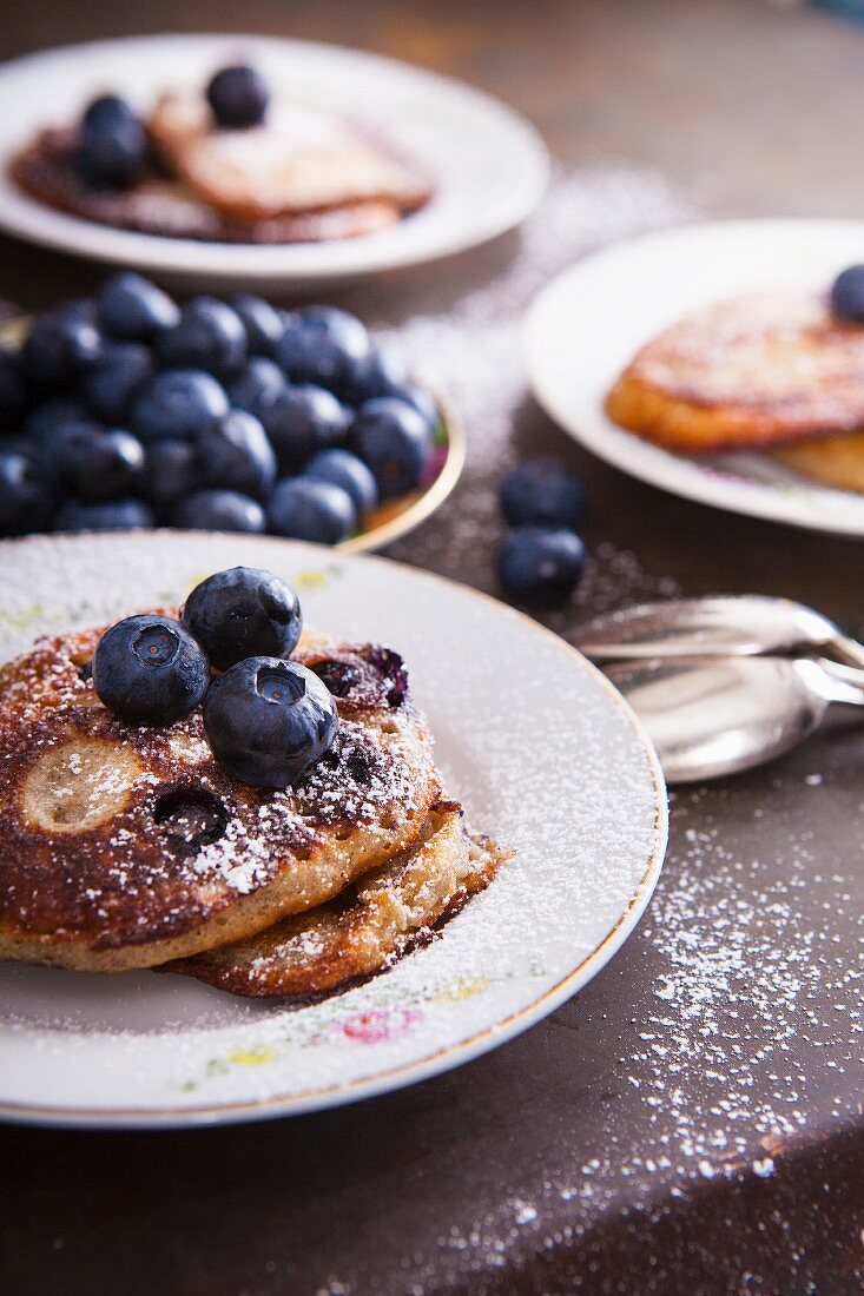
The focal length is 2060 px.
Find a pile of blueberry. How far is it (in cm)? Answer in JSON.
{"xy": [245, 689], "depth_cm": 25.1}
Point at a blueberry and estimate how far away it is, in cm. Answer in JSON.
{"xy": [269, 721], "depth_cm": 24.7}
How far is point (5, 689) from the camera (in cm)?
27.5
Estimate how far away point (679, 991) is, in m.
0.270
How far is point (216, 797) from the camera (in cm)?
25.1
